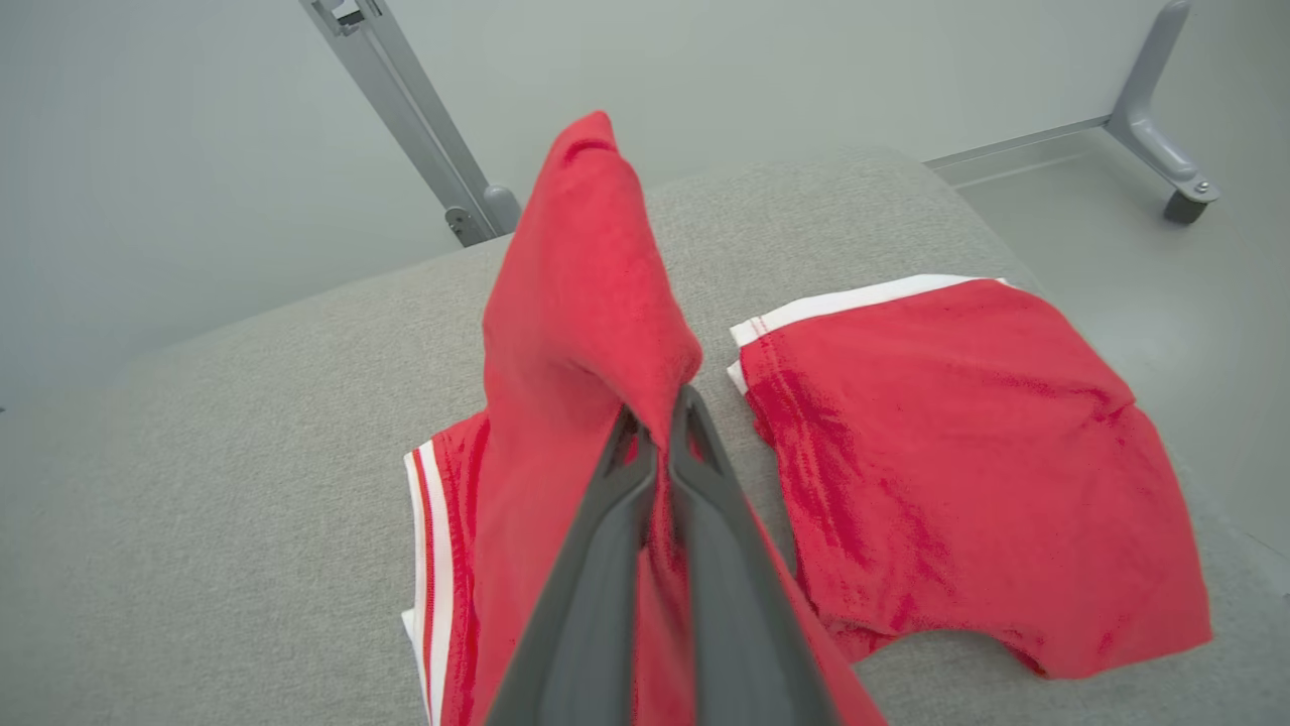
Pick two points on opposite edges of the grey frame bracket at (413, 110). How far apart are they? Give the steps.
Real span ≈ 7.5 cm
Edges: (388, 128), (437, 95)
Span in the image = sqrt((437 - 388)^2 + (128 - 95)^2) = 59 px
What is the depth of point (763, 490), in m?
0.24
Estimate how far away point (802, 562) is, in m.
0.19
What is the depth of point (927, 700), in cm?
18.9
